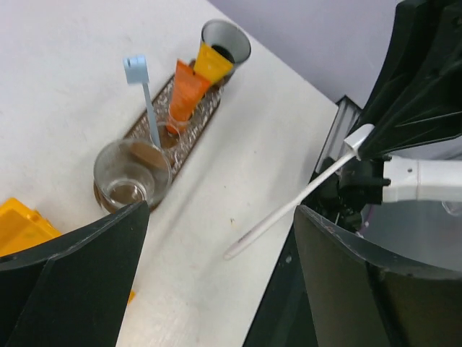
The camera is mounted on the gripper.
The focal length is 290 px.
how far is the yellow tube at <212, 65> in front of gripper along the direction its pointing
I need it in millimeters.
257 mm

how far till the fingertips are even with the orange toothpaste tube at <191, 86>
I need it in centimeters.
21.8 cm

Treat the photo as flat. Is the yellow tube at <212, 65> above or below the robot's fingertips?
Above

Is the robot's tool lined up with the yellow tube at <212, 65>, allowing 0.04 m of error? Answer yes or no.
No

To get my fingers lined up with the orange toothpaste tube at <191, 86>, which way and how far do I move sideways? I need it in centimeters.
Left: 4.4 cm

